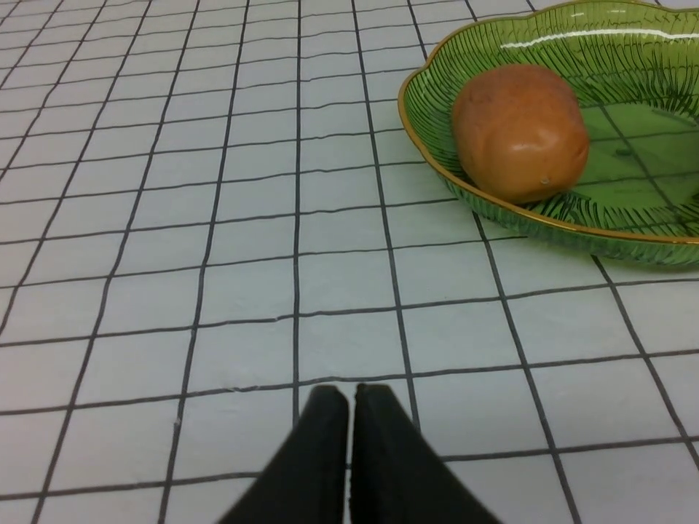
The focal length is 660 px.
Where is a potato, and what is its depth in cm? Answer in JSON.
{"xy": [519, 129], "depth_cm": 30.8}
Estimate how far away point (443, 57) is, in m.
0.414
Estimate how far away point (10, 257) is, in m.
0.360
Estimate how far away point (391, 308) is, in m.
0.305
